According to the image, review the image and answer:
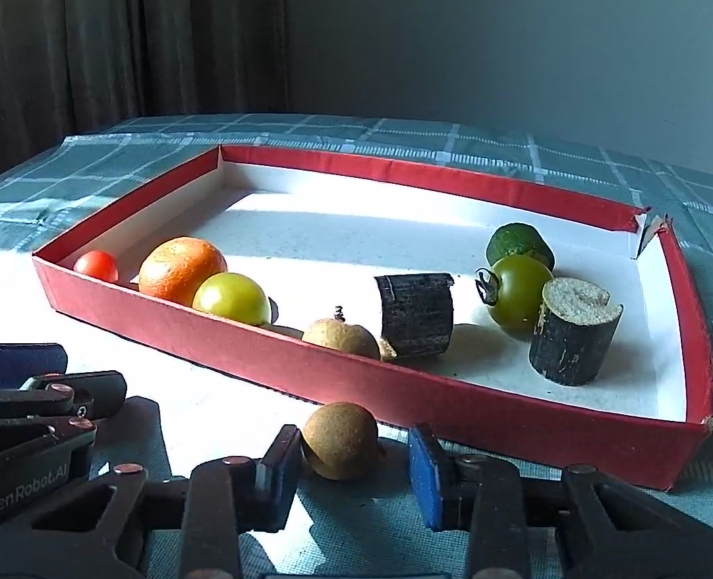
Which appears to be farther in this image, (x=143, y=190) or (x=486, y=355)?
(x=143, y=190)

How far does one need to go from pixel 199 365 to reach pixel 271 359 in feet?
0.16

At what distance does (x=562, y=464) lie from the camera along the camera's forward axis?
148 millimetres

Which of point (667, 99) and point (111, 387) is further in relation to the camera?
point (667, 99)

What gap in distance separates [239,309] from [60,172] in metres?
0.40

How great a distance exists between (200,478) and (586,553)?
0.07 metres

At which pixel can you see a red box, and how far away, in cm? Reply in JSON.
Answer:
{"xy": [491, 408], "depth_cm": 14.5}

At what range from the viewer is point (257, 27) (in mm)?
1154

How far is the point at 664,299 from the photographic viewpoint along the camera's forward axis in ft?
0.75

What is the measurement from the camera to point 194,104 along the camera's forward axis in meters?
0.98

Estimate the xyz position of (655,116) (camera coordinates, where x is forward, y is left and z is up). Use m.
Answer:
(0.851, -0.621, 0.371)

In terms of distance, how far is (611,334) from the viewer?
7.16 inches

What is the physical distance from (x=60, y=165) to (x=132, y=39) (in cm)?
52.0

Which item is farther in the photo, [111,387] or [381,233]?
[381,233]

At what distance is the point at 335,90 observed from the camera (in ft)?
4.01

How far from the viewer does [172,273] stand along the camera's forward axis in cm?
21.0

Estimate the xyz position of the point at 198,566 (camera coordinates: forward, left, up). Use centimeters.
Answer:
(5.7, 2.2, -3.7)

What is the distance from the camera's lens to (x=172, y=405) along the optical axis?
185 millimetres

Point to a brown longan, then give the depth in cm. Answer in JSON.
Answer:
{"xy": [341, 441], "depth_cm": 14.5}
